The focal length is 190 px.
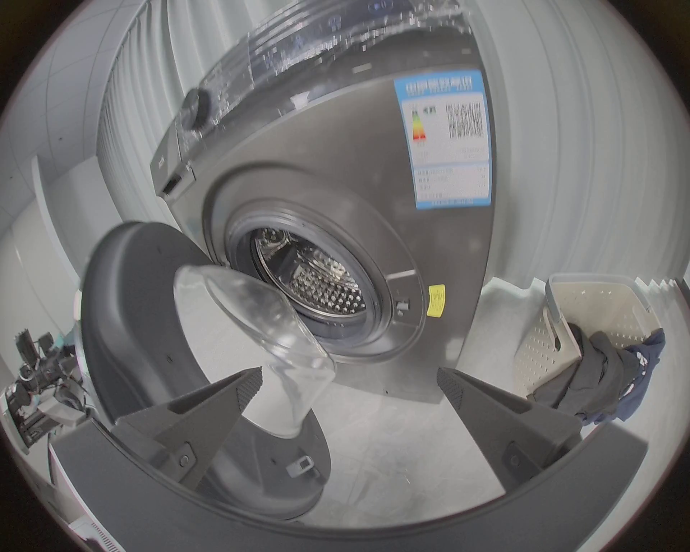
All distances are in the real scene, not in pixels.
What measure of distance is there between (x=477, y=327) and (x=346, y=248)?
711 millimetres

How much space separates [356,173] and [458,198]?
0.09m

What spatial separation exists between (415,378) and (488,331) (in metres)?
0.47

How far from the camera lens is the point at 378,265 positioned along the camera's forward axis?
0.22m

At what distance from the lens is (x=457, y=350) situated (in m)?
0.26

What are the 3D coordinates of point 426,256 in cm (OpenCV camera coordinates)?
(8.4, -2.0, 18.5)

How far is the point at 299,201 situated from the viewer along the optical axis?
0.674 ft

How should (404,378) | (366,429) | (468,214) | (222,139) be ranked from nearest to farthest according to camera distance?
1. (468,214)
2. (222,139)
3. (404,378)
4. (366,429)

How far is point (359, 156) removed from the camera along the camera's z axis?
0.480 feet

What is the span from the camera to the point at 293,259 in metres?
0.63

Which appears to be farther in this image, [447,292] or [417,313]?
[417,313]

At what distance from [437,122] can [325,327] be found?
43.1 centimetres

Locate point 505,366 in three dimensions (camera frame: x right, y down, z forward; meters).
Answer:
(0.549, 0.312, 0.478)

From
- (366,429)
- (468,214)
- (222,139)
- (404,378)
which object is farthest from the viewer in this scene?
(366,429)

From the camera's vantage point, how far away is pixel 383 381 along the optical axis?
17.23 inches

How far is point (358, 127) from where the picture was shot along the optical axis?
0.13m

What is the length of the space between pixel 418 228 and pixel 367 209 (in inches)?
2.08

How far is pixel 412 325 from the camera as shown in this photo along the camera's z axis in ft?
0.87

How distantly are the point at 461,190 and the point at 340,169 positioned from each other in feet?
0.35

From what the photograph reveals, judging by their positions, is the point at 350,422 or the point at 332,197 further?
the point at 350,422

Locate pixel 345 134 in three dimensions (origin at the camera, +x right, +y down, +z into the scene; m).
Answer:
(0.000, -0.121, 0.137)

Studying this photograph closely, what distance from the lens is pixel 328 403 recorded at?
0.57m
